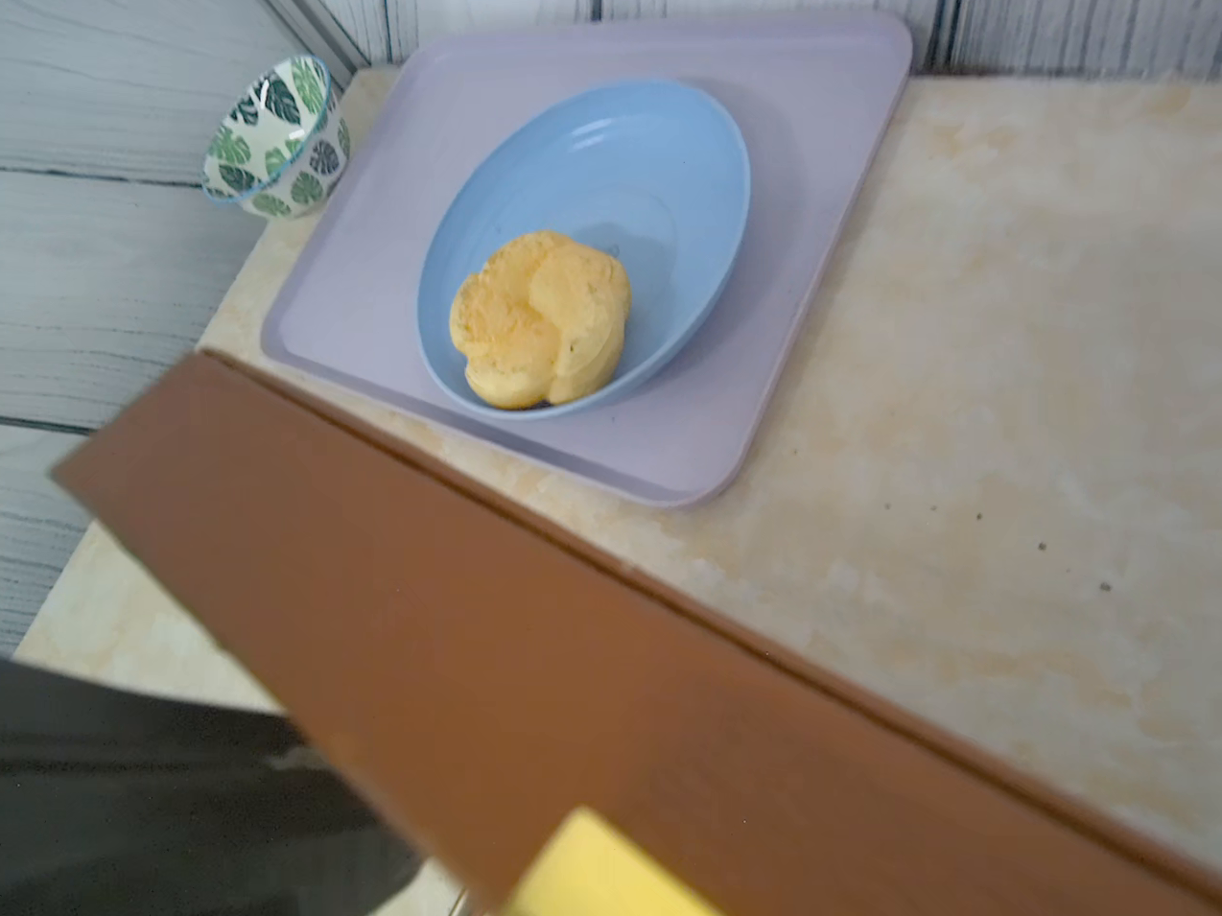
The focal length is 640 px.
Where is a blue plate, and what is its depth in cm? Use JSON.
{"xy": [626, 169], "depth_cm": 35.9}
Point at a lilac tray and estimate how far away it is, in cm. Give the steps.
Location: (806, 77)
Edges: (483, 440), (661, 21)
Size in the image = sqrt((661 - 483)^2 + (440 - 21)^2) = 455 px
True size ≈ 26.1 cm
Distance from the camera = focal length * true size / size in the image = 640 * 26.1 / 455 = 36.7 cm
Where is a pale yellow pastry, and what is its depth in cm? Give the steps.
Location: (544, 308)
Edges: (531, 233), (550, 403)
Size in the image = sqrt((550 - 531)^2 + (403 - 233)^2) = 171 px
True size ≈ 8.4 cm
Distance from the camera = focal length * true size / size in the image = 640 * 8.4 / 171 = 31.4 cm
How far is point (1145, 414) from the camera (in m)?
0.233
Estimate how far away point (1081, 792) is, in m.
0.208
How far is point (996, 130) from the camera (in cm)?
28.9
